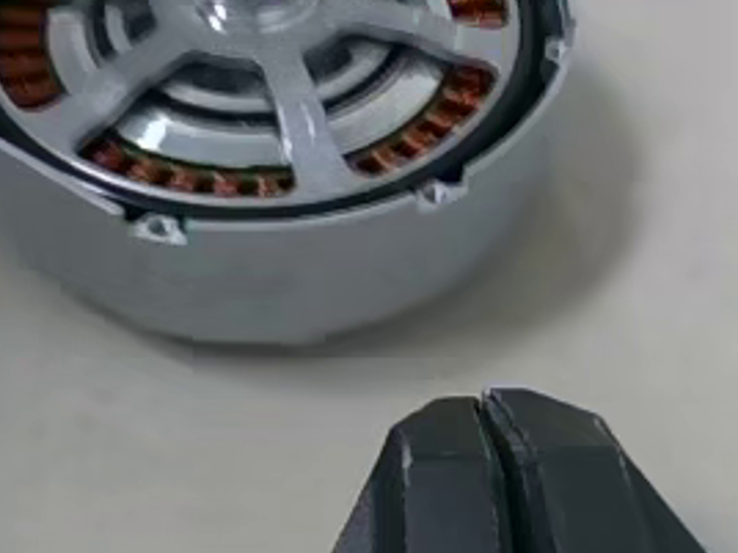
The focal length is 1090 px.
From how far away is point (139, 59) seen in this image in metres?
0.159

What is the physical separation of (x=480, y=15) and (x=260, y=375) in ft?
0.220

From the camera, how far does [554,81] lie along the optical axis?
0.161 metres

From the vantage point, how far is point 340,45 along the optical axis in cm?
16.7

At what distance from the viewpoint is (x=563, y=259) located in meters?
0.176

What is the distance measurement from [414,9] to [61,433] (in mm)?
83

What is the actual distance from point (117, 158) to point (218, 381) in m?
0.035

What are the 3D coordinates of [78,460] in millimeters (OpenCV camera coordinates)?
(-41, 26, 151)

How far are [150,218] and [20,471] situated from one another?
40 millimetres

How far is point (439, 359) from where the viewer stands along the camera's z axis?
163 millimetres

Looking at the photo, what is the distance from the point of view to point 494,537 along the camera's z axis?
0.070 m

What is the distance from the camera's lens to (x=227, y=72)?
0.530 feet

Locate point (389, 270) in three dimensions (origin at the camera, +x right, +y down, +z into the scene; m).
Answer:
(0.003, -0.001, 0.155)

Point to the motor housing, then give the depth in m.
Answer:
[232,246], 0.145 m

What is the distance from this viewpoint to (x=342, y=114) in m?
0.159

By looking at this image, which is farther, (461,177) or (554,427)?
(461,177)

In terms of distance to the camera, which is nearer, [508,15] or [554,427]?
[554,427]
